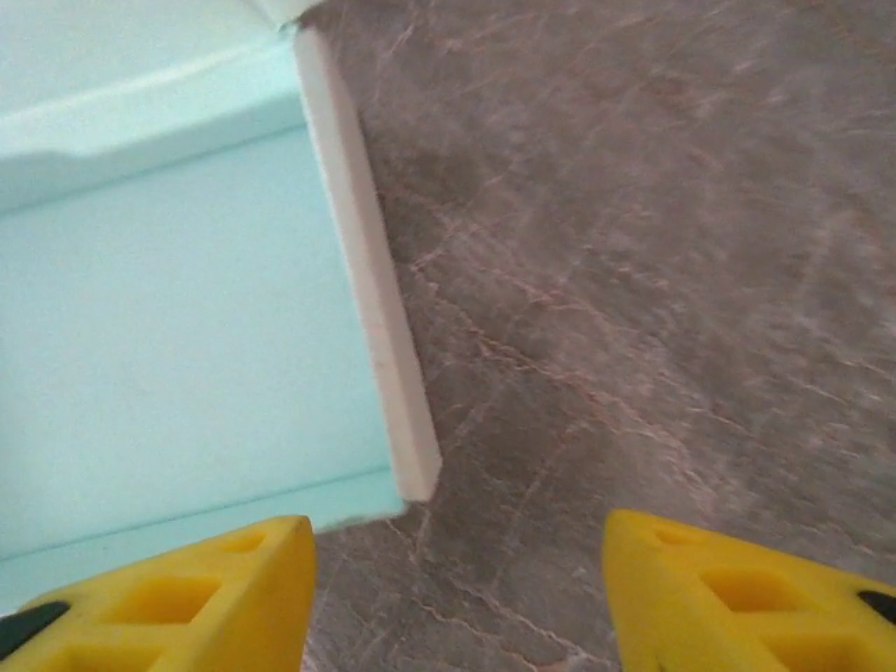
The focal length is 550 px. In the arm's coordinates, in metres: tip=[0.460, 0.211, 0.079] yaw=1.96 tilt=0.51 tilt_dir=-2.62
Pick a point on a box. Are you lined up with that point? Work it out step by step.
Box: pixel (210, 370)
Where the gripper would land: (470, 470)
Error right in the image ~ -0.074 m
Error up in the image ~ 0.028 m
Image right, in the arm's axes = (cos(yaw), sin(yaw)) = (cos(1.96), sin(1.96)) = (-0.379, 0.925)
Image up, in the arm's axes = (-sin(yaw), cos(yaw)) = (-0.925, -0.379)
Move = error right * image right + error up * image up = -0.074 * (-0.379, 0.925) + 0.028 * (-0.925, -0.379) = (0.002, -0.079) m
New position = tip + move = (0.460, 0.211) + (0.002, -0.079) = (0.462, 0.132) m
Length of the move = sqrt(0.002**2 + (-0.079)**2) = 0.079 m
Lined up (within 0.02 m)? 0.079 >= 0.02, so no
